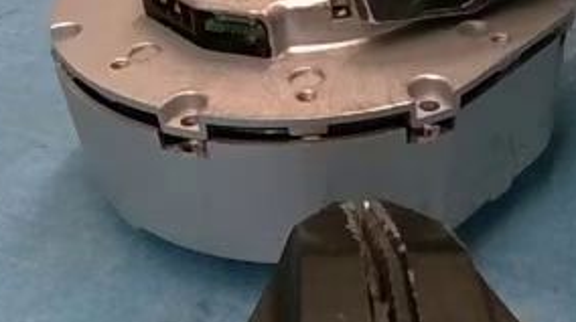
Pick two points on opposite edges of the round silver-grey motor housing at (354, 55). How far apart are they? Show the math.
Actual size ≈ 8.4 cm
Opposite edges: (70, 110), (572, 14)
Size in pixels = √((572 − 70)² + (110 − 14)²) = 511 px
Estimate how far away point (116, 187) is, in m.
0.14
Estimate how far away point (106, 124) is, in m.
0.13
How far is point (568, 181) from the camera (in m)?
0.15
